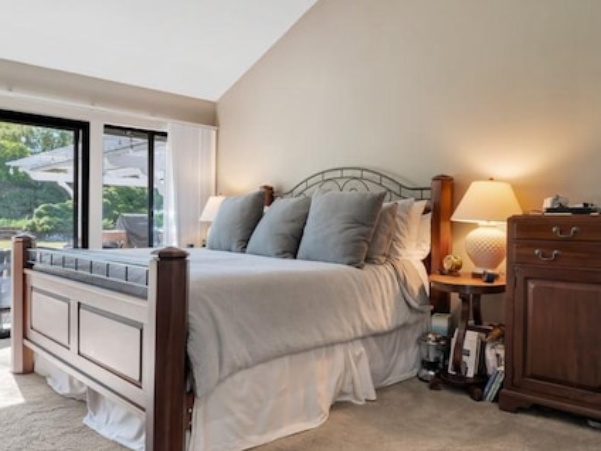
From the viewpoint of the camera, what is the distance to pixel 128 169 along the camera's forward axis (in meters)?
4.78

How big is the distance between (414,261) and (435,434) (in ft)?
3.92

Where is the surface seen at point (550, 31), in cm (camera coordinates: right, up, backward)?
(143, 111, -306)

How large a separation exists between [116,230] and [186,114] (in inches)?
52.2

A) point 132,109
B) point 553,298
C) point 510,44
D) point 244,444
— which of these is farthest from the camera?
point 132,109

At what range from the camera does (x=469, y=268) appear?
346cm

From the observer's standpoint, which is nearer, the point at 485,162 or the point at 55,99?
the point at 485,162

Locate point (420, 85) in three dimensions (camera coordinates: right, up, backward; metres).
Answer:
(0.82, 0.96, -3.63)

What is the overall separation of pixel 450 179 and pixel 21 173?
3337 millimetres

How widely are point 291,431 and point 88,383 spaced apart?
954 mm

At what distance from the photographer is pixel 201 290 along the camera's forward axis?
203 cm

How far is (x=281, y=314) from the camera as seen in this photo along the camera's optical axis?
233cm

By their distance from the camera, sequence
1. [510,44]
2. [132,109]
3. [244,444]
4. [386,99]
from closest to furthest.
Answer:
[244,444]
[510,44]
[386,99]
[132,109]

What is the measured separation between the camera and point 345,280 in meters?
2.73

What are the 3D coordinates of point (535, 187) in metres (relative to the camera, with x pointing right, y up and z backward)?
(1.37, 0.22, -3.11)

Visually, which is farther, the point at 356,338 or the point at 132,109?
the point at 132,109

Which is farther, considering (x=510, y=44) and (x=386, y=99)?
(x=386, y=99)

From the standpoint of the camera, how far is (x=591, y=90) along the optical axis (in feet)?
9.53

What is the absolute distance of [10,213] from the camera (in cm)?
407

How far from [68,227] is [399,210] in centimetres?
285

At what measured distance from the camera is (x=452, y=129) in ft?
11.4

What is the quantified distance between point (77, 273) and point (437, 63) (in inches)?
104

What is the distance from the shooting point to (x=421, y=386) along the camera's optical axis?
3077 millimetres
